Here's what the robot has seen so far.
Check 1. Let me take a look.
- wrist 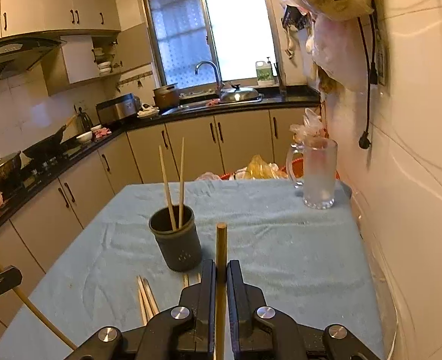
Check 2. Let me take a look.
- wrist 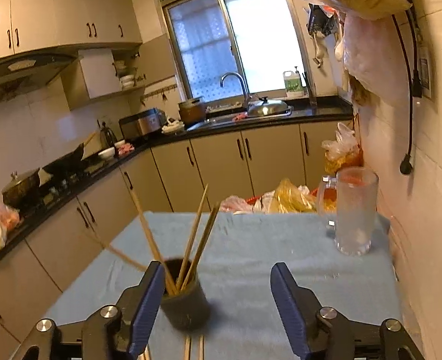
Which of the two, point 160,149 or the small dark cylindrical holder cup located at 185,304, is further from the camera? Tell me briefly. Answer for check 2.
Point 160,149.
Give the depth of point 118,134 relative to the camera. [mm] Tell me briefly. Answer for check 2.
Looks like 2033 mm.
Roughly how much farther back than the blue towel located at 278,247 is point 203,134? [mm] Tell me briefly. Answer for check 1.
by 1175 mm
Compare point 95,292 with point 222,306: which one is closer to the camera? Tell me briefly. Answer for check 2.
Going with point 222,306.
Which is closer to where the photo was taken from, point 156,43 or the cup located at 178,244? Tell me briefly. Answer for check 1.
The closer one is the cup located at 178,244.
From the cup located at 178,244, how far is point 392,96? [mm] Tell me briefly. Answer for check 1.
Looks like 569 mm.
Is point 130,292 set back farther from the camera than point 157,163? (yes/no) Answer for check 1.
No
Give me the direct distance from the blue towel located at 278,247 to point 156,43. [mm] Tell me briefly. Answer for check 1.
Looks like 2237 mm.
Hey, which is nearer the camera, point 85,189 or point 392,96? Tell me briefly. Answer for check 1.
Point 392,96, it seems.
